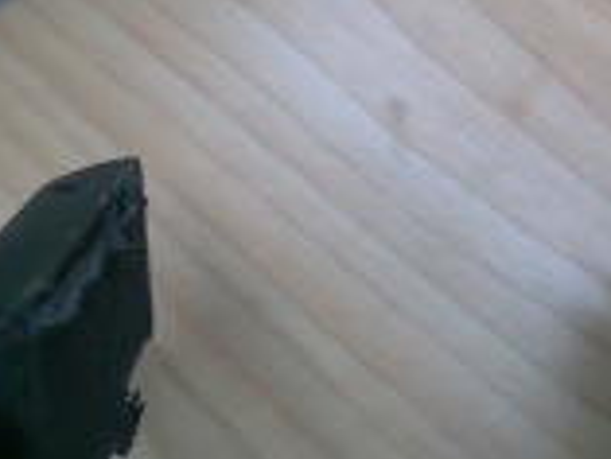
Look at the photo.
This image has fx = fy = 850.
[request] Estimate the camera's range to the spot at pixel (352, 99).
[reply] 12 cm
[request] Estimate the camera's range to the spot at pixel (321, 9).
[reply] 13 cm
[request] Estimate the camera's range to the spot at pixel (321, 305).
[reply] 11 cm
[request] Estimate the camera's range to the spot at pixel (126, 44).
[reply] 13 cm
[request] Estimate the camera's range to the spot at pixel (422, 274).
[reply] 11 cm
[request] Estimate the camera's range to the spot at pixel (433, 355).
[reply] 11 cm
